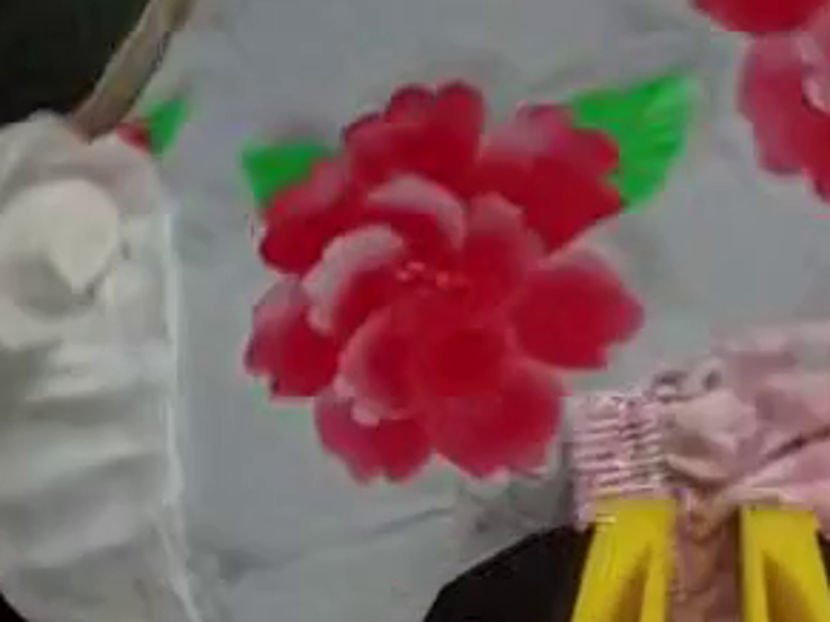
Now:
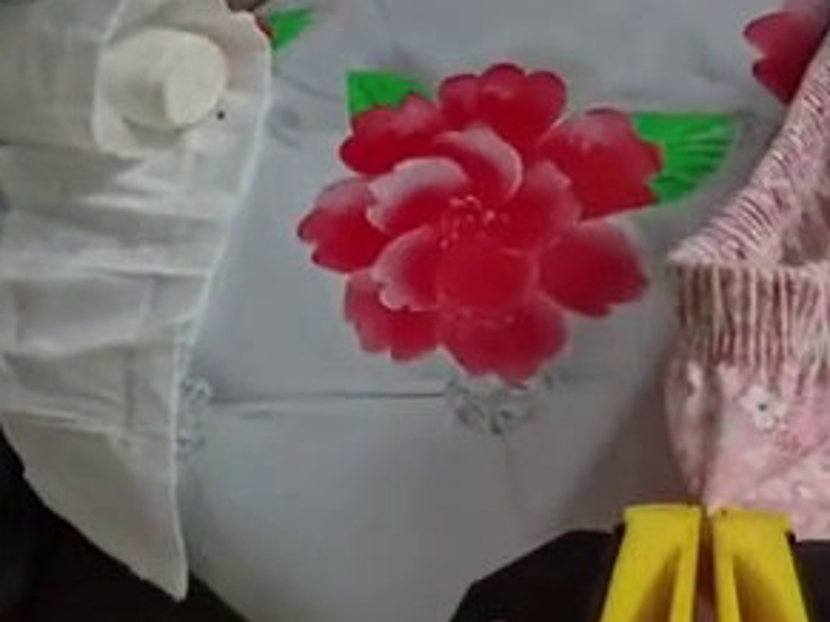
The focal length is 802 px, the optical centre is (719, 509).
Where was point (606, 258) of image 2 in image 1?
[586, 293]
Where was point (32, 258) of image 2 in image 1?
[0, 470]
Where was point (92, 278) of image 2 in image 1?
[62, 478]
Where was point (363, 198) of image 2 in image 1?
[301, 302]
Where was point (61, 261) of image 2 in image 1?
[28, 466]
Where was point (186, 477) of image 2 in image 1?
out of view
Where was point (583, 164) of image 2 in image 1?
[529, 184]
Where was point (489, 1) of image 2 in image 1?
[365, 18]
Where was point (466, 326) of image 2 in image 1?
[455, 422]
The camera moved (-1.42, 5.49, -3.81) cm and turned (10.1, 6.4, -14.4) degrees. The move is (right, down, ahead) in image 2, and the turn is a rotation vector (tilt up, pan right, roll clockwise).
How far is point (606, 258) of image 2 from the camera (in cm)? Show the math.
In image 1: (586, 293)
Lens distortion: small
Corrected for the turn = (586, 293) rotated by (-10.1, -6.4, 14.4) degrees = (539, 398)
Disparity in y = 398 - 258 = 140 px
Pixels from centre = 398 - 509 = -111 px
Depth = (focal length × move down - pixels from centre × move ahead) / disparity = (802 × 5.49 - (-111) × (-3.81)) / 140 = (4402.98 - 422.91) / 140 = 3980.07 / 140 = 28.4 cm
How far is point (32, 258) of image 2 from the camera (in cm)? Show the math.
In image 1: (0, 470)
Lens distortion: too large to triangulate
Estimated depth ≈ 24.8 cm
